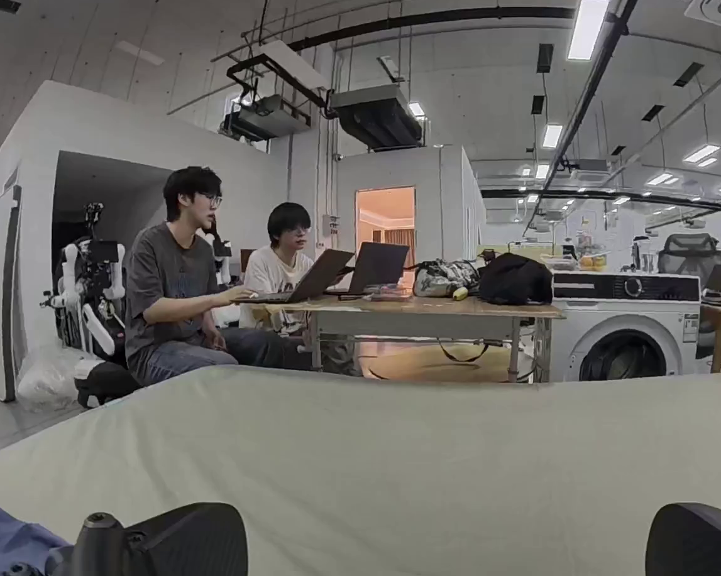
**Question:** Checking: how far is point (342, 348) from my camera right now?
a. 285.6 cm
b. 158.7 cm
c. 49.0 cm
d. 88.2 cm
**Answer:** b

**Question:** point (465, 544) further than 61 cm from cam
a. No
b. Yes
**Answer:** a

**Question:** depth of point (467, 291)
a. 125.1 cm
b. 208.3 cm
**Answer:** a

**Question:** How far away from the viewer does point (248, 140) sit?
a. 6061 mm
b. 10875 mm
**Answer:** a

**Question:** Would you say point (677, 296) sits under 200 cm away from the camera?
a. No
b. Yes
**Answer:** b

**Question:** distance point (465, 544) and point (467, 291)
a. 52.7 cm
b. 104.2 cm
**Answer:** b

